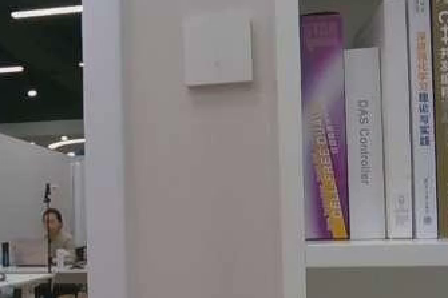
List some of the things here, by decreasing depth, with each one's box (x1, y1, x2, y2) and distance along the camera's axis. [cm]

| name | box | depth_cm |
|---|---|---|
| laptop | [9, 238, 48, 267] | 432.0 |
| white square wall switch | [183, 11, 253, 87] | 64.9 |
| purple book | [300, 13, 349, 239] | 45.8 |
| white book | [345, 47, 386, 239] | 45.3 |

